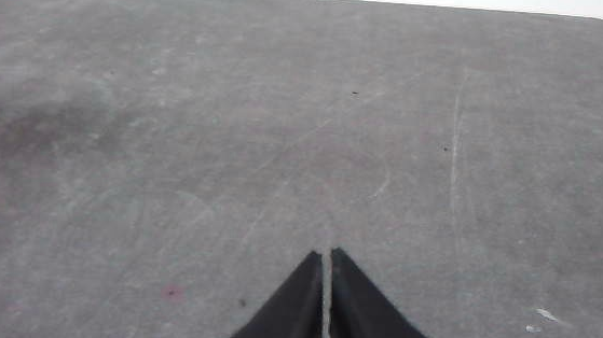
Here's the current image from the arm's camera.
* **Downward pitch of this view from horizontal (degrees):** 36
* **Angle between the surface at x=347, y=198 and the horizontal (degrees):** 0
